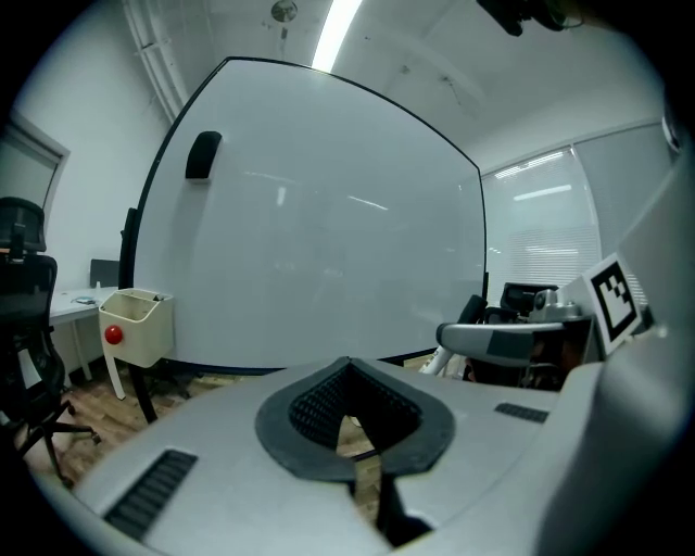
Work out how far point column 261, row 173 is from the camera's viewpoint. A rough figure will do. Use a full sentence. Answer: Point column 261, row 173 has a depth from the camera of 28 centimetres.
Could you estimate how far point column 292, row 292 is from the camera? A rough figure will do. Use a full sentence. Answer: Measured from the camera, point column 292, row 292 is 32 centimetres away.
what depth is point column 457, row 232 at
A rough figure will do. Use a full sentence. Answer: The estimated depth of point column 457, row 232 from the camera is 54 centimetres.
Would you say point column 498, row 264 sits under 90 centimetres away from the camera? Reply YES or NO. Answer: NO
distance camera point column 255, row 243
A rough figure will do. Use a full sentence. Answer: Point column 255, row 243 sits 29 centimetres from the camera.
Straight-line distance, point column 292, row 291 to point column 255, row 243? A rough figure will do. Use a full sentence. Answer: From point column 292, row 291 to point column 255, row 243 it is 12 centimetres.
